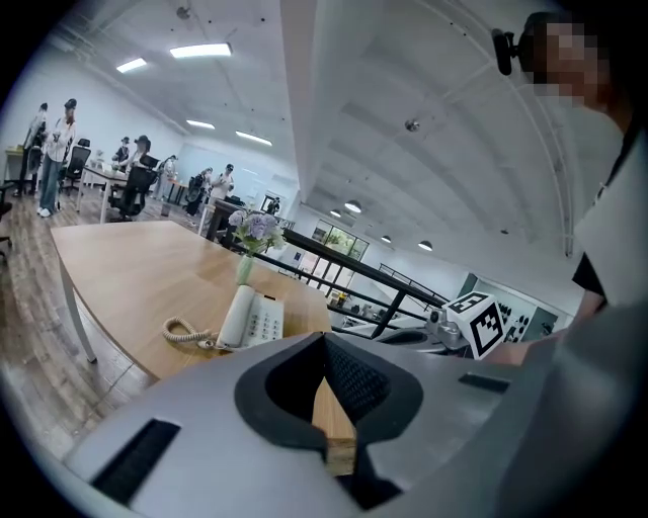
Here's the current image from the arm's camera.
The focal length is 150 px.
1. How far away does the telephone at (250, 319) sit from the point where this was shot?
0.39m
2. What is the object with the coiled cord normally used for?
It is a telephone, used for making and receiving voice calls.
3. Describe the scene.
A gripper with a piece of wood between its jaws is beside a light wooden table holding a white corded phone and a vase of pale purple flowers. Behind it is a bright open office with several people, desks and black chairs. A person with a blurred face and a head-mounted device is at the right, near a cube with a black and white marker pattern.
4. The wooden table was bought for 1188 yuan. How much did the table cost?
The table cost 1188 yuan.
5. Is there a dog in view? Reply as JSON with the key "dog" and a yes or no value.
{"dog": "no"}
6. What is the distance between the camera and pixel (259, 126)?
3.30m
